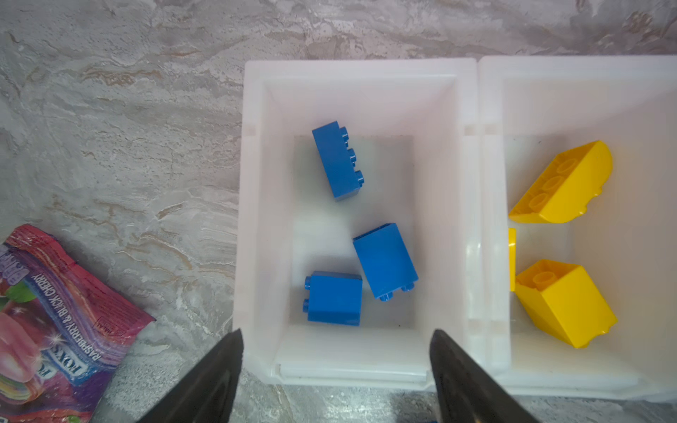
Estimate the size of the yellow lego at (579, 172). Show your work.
Physical span ≈ 6.6 cm
Edges: (538, 223), (604, 143)
Span in pixels = √((604 - 538)² + (223 - 143)²) = 104 px
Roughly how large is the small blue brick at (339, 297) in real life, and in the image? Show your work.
Physical span ≈ 3.8 cm
Edges: (309, 295), (361, 300)
Span in pixels = √((361 - 309)² + (300 - 295)²) = 52 px
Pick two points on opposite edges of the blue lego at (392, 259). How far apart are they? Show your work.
Physical span ≈ 3.1 cm
Edges: (364, 272), (408, 253)
Span in pixels = √((408 - 364)² + (272 - 253)²) = 48 px
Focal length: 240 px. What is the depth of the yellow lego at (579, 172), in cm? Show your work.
Distance = focal length × physical span / span in pixels = 240 × 6.6 / 104 = 15.2 cm
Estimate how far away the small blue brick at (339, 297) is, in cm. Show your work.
Distance = focal length × physical span / span in pixels = 240 × 3.8 / 52 = 17.5 cm
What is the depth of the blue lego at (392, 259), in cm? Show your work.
Distance = focal length × physical span / span in pixels = 240 × 3.1 / 48 = 15.5 cm
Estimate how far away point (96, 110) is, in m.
0.212
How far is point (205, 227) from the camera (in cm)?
20.0
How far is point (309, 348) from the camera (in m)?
0.158
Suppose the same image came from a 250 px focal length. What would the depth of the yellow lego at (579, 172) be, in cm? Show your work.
Distance = focal length × physical span / span in pixels = 250 × 6.6 / 104 = 15.9 cm
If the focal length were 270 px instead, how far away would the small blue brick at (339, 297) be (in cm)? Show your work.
Distance = focal length × physical span / span in pixels = 270 × 3.8 / 52 = 19.7 cm
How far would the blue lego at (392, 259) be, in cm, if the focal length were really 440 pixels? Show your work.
Distance = focal length × physical span / span in pixels = 440 × 3.1 / 48 = 28.4 cm
